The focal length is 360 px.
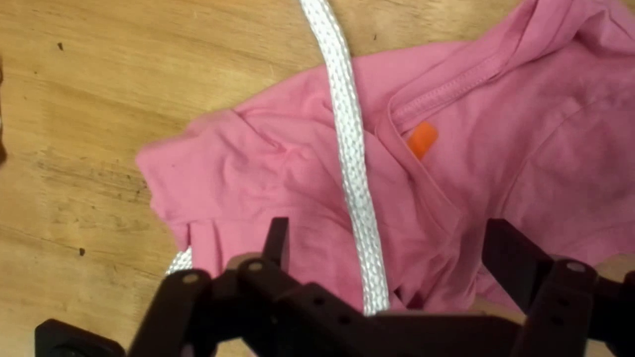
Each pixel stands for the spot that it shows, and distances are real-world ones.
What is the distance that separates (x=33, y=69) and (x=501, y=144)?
297 mm

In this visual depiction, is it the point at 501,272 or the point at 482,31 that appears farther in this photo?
the point at 482,31

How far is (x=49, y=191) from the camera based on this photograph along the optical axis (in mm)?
267

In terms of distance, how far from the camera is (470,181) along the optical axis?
0.20 meters

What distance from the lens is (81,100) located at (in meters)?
0.24

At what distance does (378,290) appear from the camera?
19.4cm

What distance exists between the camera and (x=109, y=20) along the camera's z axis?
22.4 cm

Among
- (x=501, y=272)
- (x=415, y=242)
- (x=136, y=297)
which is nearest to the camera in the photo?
(x=501, y=272)

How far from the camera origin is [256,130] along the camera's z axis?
20.0cm

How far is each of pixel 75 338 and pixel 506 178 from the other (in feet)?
1.09

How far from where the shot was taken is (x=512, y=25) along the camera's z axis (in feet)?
0.57

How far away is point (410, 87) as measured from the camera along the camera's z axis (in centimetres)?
18.7

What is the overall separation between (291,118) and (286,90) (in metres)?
0.02

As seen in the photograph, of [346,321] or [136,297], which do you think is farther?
[136,297]

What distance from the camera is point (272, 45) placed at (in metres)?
0.21

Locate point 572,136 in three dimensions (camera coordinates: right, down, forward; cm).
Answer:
(12.4, -2.2, 17.9)

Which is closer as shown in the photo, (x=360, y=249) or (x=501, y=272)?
(x=501, y=272)

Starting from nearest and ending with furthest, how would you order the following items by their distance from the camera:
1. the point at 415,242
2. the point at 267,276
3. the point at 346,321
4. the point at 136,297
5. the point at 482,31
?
the point at 346,321, the point at 267,276, the point at 482,31, the point at 415,242, the point at 136,297

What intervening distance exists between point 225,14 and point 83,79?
109mm

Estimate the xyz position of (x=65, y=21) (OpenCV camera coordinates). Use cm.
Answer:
(-16.1, -10.1, 23.1)

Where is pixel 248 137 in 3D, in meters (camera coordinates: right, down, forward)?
(-0.038, -0.024, 0.198)

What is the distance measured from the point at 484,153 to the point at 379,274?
85 millimetres

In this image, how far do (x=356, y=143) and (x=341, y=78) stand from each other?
34 mm
